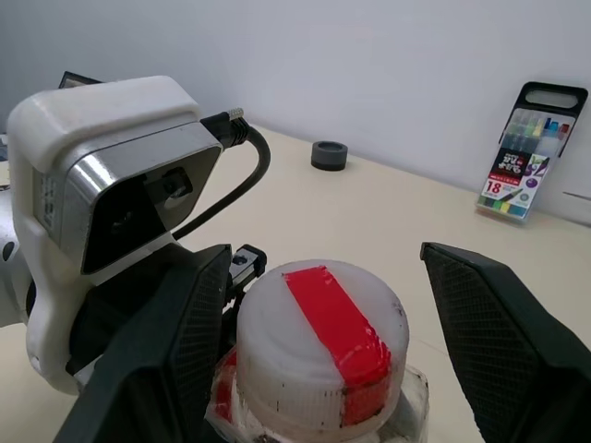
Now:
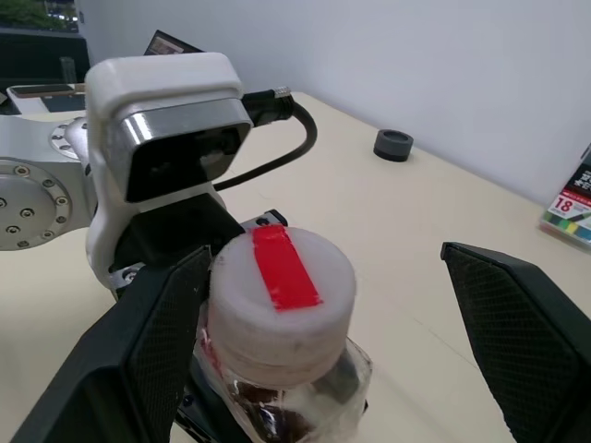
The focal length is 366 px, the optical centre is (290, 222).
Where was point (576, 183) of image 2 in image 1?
[500, 166]
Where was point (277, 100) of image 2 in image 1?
[230, 123]
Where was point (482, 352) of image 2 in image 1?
on the gripper
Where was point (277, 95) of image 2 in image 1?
[230, 117]
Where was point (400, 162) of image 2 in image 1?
[339, 171]
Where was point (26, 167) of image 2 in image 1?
out of view
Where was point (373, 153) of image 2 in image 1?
[312, 166]
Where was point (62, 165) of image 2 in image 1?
out of view
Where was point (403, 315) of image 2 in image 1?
hidden
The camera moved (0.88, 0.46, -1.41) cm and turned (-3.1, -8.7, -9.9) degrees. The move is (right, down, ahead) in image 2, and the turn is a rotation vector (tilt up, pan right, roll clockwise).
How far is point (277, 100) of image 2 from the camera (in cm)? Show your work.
In image 1: (230, 123)
Lens distortion: small
Without the rotation = (230, 123) rotated by (3.1, 8.7, 9.9) degrees = (305, 98)
Shift in x = 305 − 277 = 28 px
Pixels from centre = 305 − 290 = 15 px
Depth = (focal length × move right − pixels from centre × move ahead) / shift = (366 × 0.88 − 15 × (-1.41)) / 28 = (322.08 − (-21.15)) / 28 = 343.23 / 28 = 12.3 cm
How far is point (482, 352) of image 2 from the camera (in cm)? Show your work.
In image 1: it moves with the camera, so can't triangulate
Depth by eye ≈ 8.4 cm
